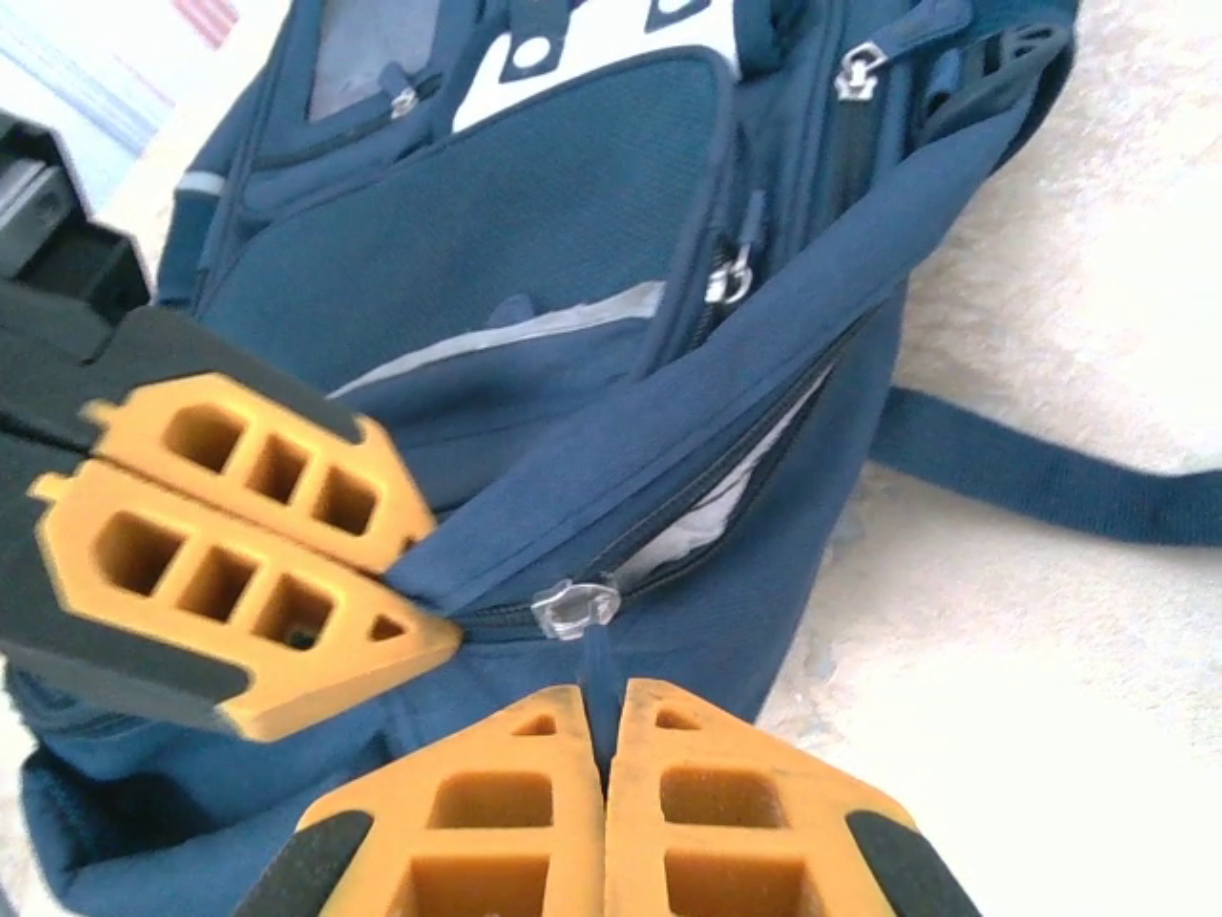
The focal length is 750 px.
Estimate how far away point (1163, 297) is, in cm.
22.8
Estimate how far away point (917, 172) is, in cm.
15.7
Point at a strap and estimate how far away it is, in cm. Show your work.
Position in the image: (930, 440)
Opposite edges: (1040, 519), (1059, 447)
Span in pixels = √((1059 - 1040)² + (519 - 447)²) = 74 px
Actual span ≈ 2.2 cm
Distance = focal length × actual span / span in pixels = 750 × 2.2 / 74 = 22.3 cm
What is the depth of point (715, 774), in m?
0.072
